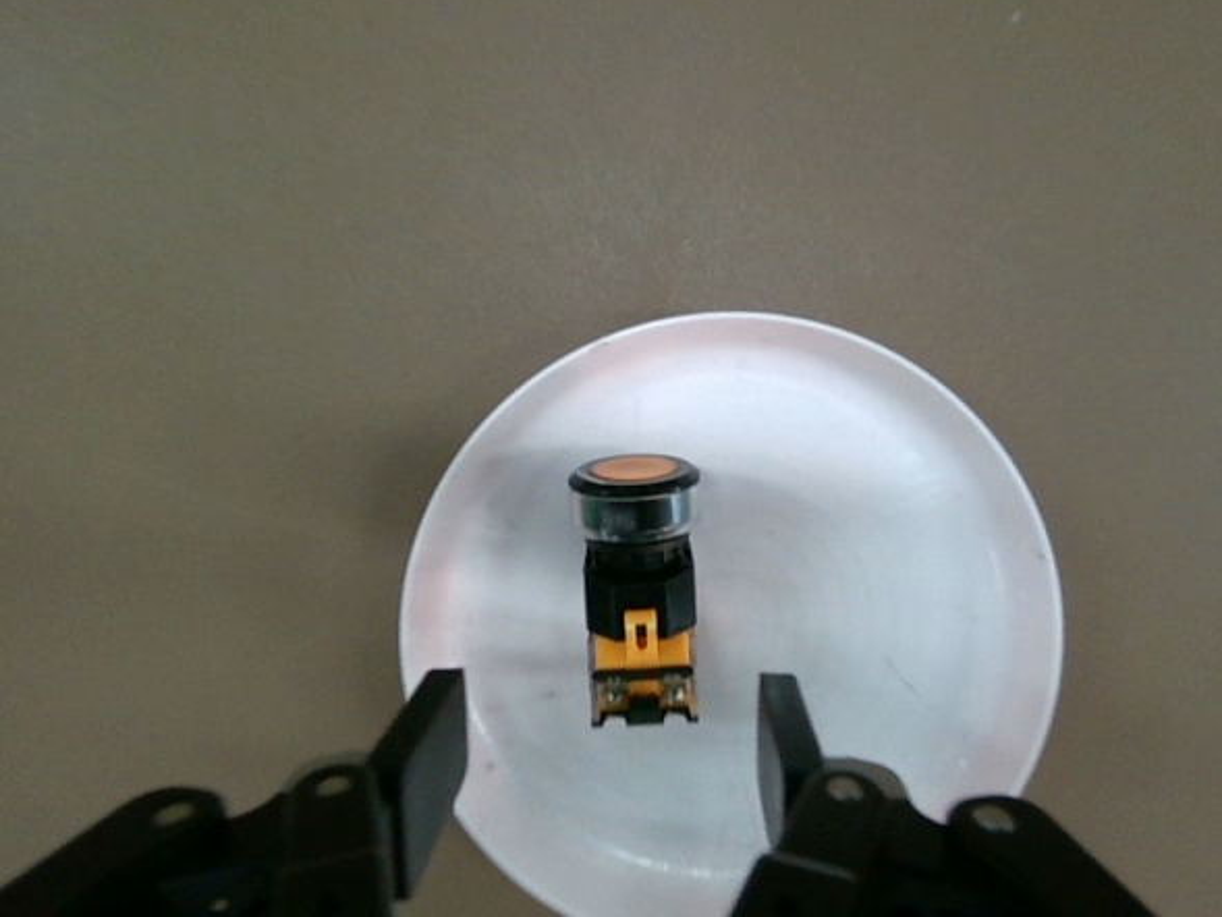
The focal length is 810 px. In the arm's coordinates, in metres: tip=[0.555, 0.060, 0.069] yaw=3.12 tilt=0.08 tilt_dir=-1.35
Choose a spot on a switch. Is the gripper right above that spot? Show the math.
Switch: pixel (637, 584)
Going straight down, the gripper lands at: (628, 649)
Gap right in the image ≈ 0.003 m
Gap up in the image ≈ 0.017 m
Image right, in the arm's axes = (cos(yaw), sin(yaw)) = (cos(3.12), sin(3.12)) = (-1.000, 0.022)
Image up, in the arm's axes = (-sin(yaw), cos(yaw)) = (-0.022, -1.000)
Move = gap right * image right + gap up * image up = 0.003 * (-1.000, 0.022) + 0.017 * (-0.022, -1.000) = (-0.003, -0.017) m
Target = tip + move = (0.555, 0.060) + (-0.003, -0.017) = (0.552, 0.043) m
Length of the move = sqrt((-0.003)^2 + (-0.017)^2) = 0.017 m
Lined up (within 0.02 m)? 0.017 < 0.02, so yes
